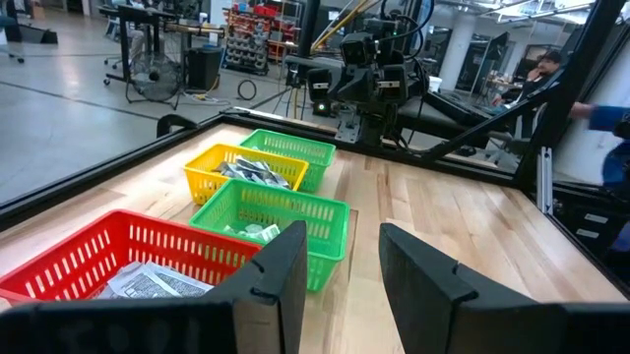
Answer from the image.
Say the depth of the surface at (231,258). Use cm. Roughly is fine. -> 31 centimetres
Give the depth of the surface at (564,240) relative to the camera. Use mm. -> 594 millimetres
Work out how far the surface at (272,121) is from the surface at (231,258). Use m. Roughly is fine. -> 0.66 metres
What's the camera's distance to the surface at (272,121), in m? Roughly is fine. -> 0.92 metres
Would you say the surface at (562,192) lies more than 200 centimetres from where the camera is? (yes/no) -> no
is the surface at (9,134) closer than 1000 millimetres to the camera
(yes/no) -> no
